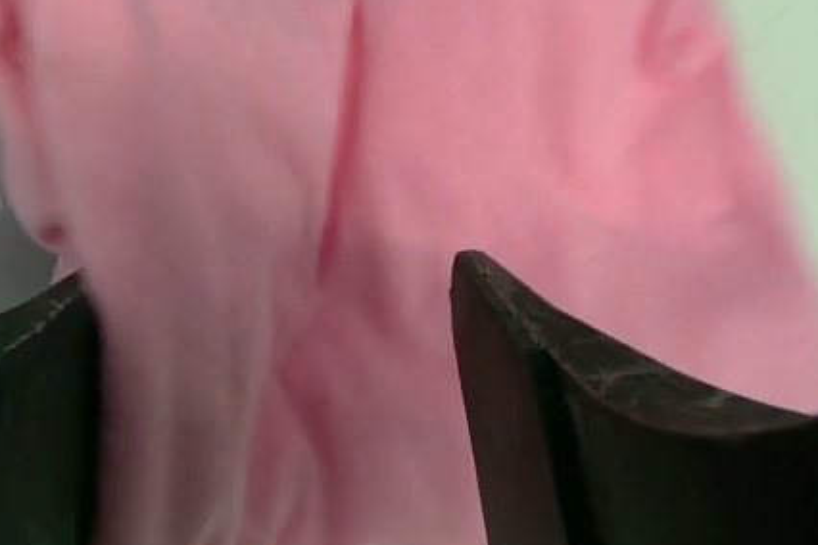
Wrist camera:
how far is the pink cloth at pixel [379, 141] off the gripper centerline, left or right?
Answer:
2.0 centimeters right
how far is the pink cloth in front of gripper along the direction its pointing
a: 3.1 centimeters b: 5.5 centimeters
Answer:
b
